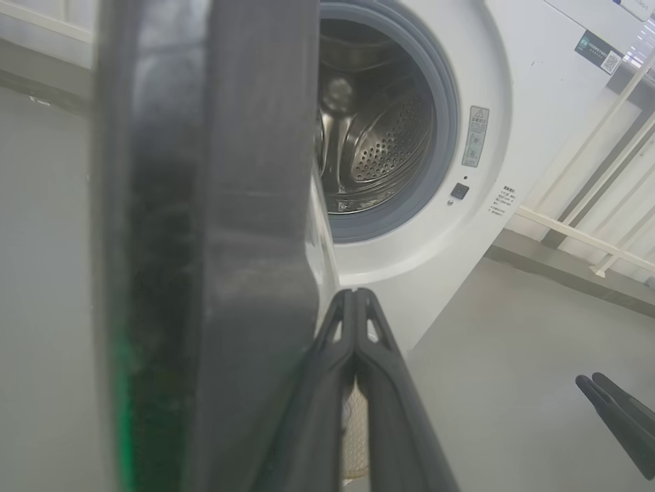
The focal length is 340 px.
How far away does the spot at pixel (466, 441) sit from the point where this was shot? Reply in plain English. Looks like 0.682 m.
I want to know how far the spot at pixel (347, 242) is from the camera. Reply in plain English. It's roughly 0.547 m from the lens.
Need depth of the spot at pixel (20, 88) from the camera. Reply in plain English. Its depth is about 1.074 m.
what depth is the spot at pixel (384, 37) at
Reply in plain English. The camera is 0.388 m from the spot at pixel (384, 37).
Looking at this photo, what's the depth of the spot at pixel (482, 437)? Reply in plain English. I'd estimate 0.700 m.
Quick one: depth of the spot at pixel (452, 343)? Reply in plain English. I'd estimate 0.901 m.
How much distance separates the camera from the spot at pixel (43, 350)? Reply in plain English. That's 0.563 m.
